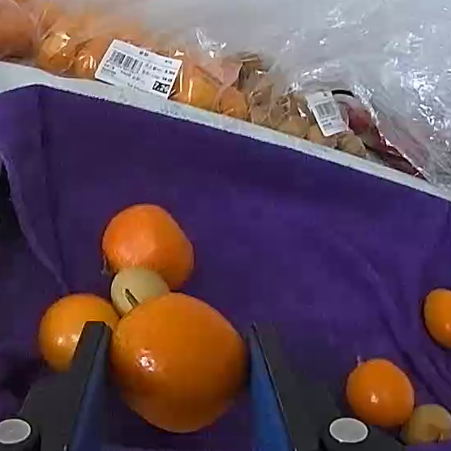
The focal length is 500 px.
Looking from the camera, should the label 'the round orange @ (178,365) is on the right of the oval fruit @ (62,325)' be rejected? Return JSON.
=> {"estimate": "no"}
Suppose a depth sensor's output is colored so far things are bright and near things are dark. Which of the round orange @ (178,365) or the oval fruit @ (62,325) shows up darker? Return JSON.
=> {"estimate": "the round orange"}
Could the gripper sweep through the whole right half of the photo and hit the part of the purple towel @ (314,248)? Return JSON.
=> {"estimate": "yes"}
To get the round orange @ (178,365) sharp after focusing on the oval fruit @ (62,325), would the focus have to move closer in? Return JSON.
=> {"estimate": "yes"}
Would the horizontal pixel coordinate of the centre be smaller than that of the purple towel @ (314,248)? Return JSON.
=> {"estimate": "yes"}
